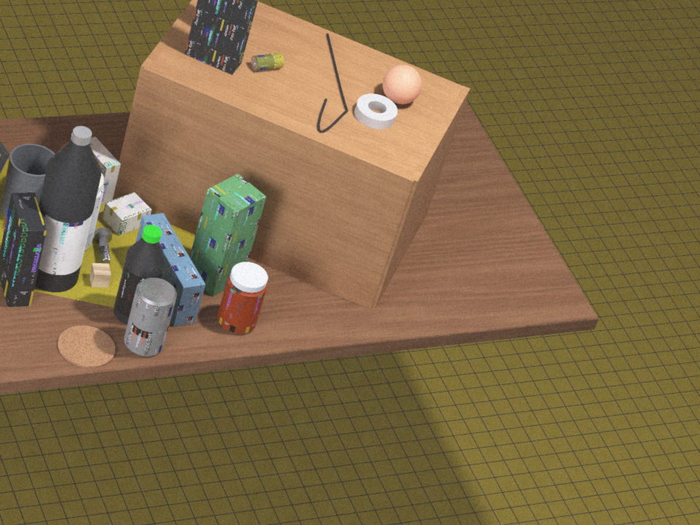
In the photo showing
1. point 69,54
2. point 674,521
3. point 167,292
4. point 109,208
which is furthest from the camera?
point 69,54

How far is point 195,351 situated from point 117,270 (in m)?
0.217

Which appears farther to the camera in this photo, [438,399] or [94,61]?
[94,61]

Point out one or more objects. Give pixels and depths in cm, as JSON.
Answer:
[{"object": "block", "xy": [100, 275], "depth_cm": 403.9}, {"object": "bottle", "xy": [139, 269], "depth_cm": 392.7}]

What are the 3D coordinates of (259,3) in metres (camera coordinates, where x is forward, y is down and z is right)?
(4.253, -0.453, -0.159)

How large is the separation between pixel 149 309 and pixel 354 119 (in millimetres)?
488

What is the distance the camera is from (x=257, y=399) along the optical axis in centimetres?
516.1

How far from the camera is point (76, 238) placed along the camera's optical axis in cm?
395.4

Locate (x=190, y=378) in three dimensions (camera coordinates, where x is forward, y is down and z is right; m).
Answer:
(5.161, 0.245, -0.338)

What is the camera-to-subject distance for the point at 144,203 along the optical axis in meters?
4.184

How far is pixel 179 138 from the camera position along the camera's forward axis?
409.9 centimetres

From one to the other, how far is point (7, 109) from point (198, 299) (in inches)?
70.90

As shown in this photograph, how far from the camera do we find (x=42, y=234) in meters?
3.880

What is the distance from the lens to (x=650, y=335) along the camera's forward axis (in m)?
5.623

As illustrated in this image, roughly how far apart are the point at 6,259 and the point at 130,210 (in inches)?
11.13

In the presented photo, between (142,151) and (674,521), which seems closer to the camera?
(142,151)

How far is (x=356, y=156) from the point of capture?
13.127ft

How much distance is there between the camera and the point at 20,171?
13.292ft
